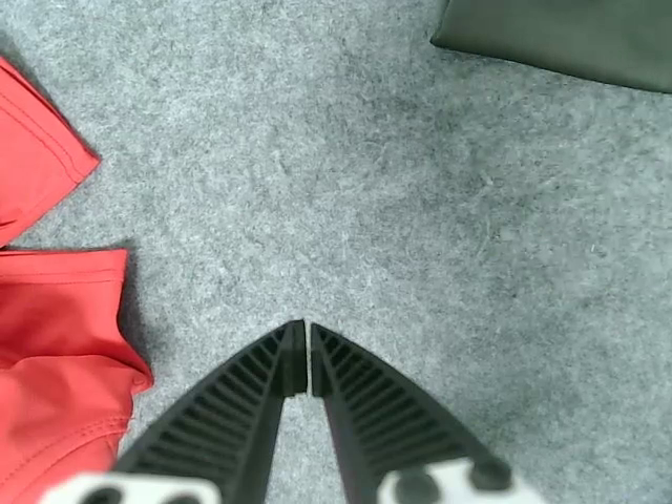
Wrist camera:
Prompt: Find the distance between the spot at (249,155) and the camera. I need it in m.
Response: 0.25 m

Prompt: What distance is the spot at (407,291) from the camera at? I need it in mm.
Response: 253 mm

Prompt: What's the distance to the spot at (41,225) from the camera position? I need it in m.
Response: 0.27 m

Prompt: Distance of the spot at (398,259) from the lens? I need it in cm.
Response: 25 cm

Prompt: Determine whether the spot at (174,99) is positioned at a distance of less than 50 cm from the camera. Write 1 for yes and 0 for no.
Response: 1

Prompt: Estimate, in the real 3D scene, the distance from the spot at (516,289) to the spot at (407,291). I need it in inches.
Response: 2 in

